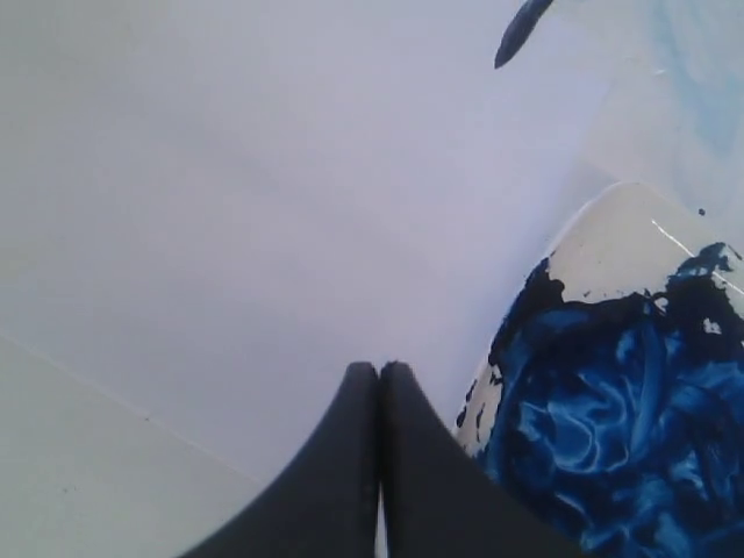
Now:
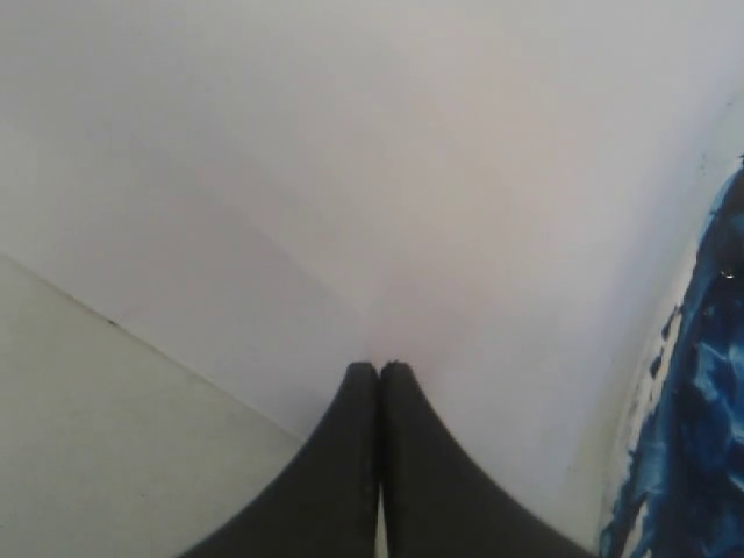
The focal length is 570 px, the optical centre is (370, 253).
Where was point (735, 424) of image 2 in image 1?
[557, 456]
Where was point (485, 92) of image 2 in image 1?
[359, 261]
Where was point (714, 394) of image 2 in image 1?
[536, 436]
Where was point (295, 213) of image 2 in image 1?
[243, 349]
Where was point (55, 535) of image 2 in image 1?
[121, 532]
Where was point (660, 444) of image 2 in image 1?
[492, 471]
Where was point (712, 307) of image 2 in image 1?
[529, 377]
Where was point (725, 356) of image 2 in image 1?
[545, 409]
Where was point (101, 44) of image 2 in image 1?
[138, 277]
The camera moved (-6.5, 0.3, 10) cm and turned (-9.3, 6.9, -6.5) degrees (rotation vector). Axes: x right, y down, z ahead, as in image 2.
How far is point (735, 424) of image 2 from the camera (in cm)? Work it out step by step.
Match in image 1: (557, 456)
Lens distortion: small
Corrected for the turn = (557, 456) rotated by (9.3, -6.9, 6.5) degrees = (460, 367)
Parallax in x = 460 - 735 = -275 px
Pixels from centre = 460 - 370 = 90 px
Depth = (focal length * move right - pixels from centre * move ahead) / parallax = (570 * (-6.5) - 90 * 10) / (-275) = (-3705 - 900) / (-275) = -4605 / (-275) = 16.7 cm
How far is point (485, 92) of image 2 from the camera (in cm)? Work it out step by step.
Match in image 1: (359, 261)
Lens distortion: small
Corrected for the turn = (359, 261) rotated by (9.3, -6.9, 6.5) degrees = (294, 162)
Parallax in x = 294 - 485 = -191 px
Pixels from centre = 294 - 370 = -76 px
Depth = (focal length * move right - pixels from centre * move ahead) / parallax = (570 * (-6.5) - (-76) * 10) / (-191) = (-3705 - (-760)) / (-191) = -2945 / (-191) = 15.4 cm
